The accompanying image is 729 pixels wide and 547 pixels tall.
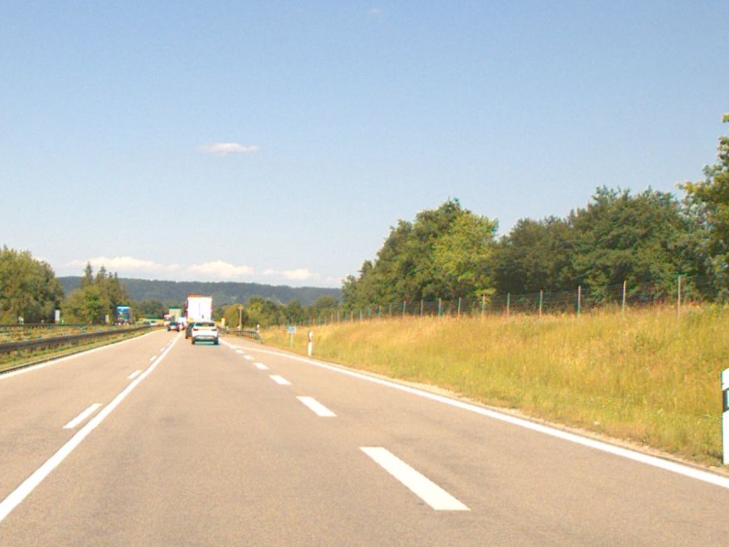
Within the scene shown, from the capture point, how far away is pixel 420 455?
16768mm

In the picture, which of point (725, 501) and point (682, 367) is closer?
point (725, 501)

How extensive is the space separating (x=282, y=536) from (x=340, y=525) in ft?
1.95

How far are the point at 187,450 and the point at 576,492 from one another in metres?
5.24

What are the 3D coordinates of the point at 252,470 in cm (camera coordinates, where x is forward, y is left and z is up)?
(1484, 115, -193)

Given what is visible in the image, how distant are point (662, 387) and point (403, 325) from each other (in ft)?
151

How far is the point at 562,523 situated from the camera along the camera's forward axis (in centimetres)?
1131

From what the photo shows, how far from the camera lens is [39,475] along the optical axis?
14038mm

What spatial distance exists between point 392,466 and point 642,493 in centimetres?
293

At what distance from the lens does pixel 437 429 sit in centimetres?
2092

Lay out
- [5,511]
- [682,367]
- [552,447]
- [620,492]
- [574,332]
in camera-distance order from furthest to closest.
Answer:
[574,332]
[682,367]
[552,447]
[620,492]
[5,511]

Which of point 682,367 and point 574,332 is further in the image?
point 574,332

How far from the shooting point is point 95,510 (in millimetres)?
11445

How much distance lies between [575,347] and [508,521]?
29.6 m

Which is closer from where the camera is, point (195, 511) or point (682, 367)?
point (195, 511)

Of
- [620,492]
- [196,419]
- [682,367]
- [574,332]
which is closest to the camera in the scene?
[620,492]

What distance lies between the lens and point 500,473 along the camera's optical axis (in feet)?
48.8

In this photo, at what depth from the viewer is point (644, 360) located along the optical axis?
33.4 metres

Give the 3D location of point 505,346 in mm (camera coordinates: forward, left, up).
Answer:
(44624, -4249, -2141)

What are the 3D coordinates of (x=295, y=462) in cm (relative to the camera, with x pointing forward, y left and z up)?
(1576, 76, -196)

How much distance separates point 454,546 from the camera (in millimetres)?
10088

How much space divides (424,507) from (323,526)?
4.75 feet

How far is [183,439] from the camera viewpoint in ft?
60.2
